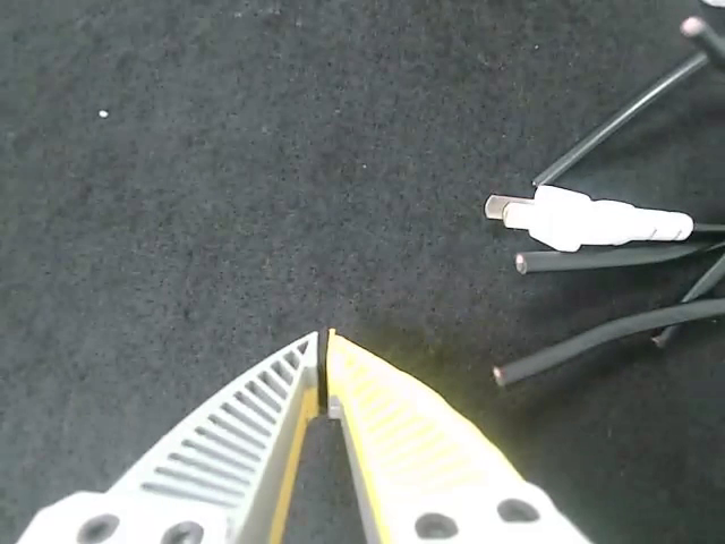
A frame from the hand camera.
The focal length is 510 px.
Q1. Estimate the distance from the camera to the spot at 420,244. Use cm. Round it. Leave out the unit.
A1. 15

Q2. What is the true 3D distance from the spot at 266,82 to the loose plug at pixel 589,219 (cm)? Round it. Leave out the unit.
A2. 10

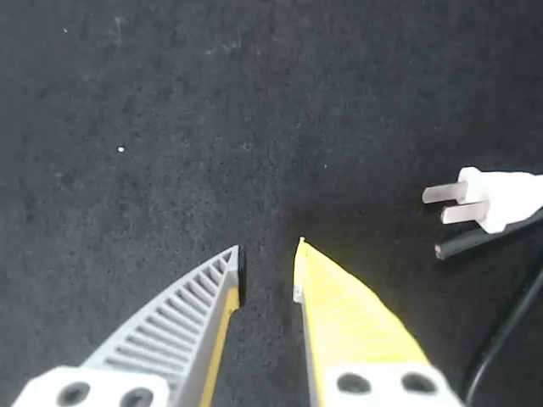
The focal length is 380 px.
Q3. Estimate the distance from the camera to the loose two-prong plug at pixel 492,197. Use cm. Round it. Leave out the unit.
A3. 12

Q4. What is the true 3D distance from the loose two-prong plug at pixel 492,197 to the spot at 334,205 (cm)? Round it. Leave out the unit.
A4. 5

